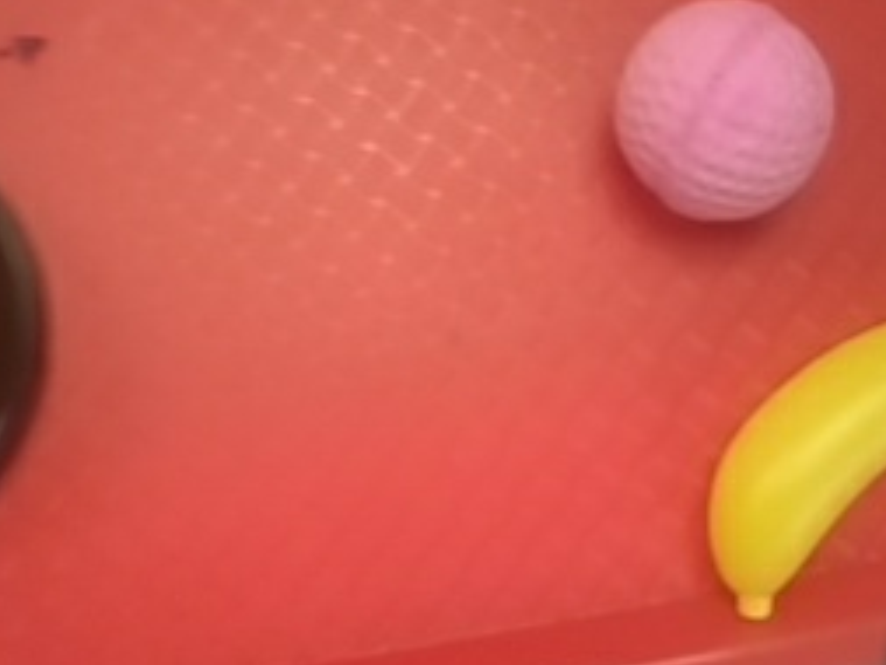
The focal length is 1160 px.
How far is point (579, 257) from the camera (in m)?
0.244
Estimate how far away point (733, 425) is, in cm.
24.4
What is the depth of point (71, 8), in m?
0.241
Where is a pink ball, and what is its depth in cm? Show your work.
Position in the image: (726, 106)
Opposite edges: (646, 32), (800, 185)
Size in the image = √((800 - 646)² + (185 - 32)²) = 217 px
Actual size ≈ 4.1 cm
Distance = focal length · actual size / size in the image = 1160 · 4.1 / 217 = 21.9 cm
